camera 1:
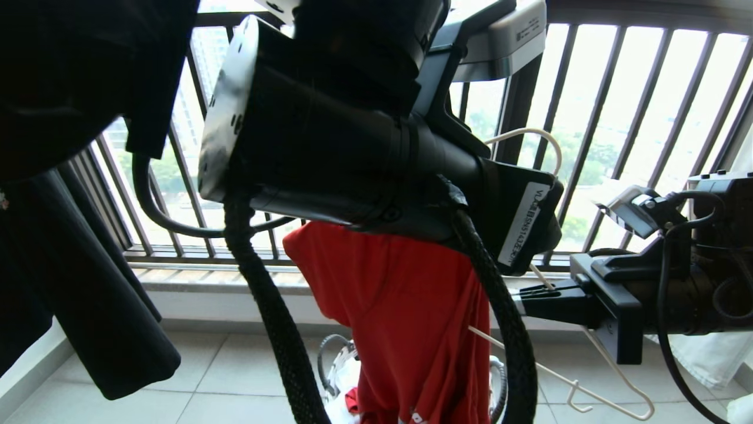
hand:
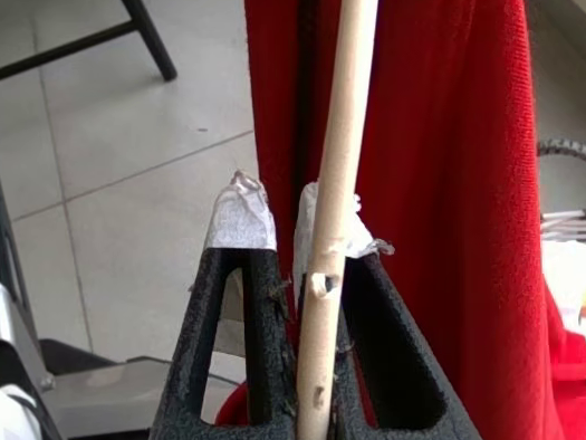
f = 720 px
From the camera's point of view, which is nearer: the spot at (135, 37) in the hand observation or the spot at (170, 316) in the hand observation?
the spot at (170, 316) in the hand observation
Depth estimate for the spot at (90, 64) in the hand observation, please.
approximately 1.38 m
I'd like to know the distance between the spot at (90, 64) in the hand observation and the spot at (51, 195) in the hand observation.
approximately 0.32 m
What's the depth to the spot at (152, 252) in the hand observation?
approximately 1.09 m
